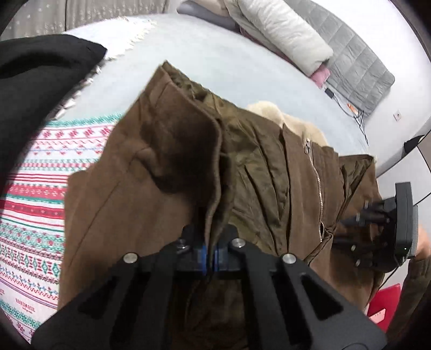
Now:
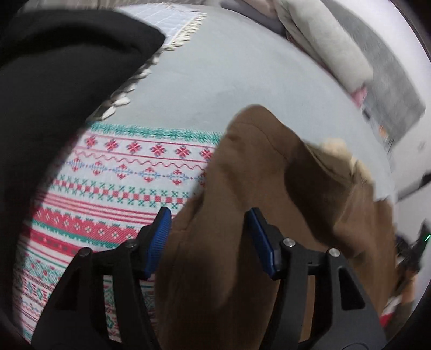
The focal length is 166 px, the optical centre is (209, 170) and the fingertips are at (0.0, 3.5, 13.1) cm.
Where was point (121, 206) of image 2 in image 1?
[61, 173]
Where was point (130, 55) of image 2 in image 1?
[74, 69]
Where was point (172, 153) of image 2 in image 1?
[97, 133]
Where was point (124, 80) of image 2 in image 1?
[69, 89]
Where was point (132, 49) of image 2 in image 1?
[76, 64]
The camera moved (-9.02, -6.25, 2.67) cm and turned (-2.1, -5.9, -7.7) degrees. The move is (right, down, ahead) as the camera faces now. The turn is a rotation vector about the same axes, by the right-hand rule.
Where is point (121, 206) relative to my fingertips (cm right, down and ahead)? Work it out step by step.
Match in image 1: (61, 173)
Lens distortion: too large to triangulate
Estimated depth ~ 14.2 cm
Right of the camera ~ -8.5 cm
Down from the camera ~ 3.5 cm
Offset = (right, down, depth) - fingertips = (-8.5, 3.5, 14.2) - (0.0, 3.5, 13.1) = (-8.5, 0.0, 1.1) cm
Would the fingertips close on that exact spot? no
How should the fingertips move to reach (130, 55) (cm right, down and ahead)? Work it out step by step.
Match in image 1: (74, 69)
Lens distortion: too large to triangulate
Estimated depth ~ 18.0 cm
Right of the camera ~ -11.7 cm
Down from the camera ~ -17.1 cm
Offset = (right, down, depth) - fingertips = (-11.7, -17.1, 18.0) - (0.0, 3.5, 13.1) = (-11.7, -20.6, 4.9) cm
Would the fingertips close on that exact spot? no
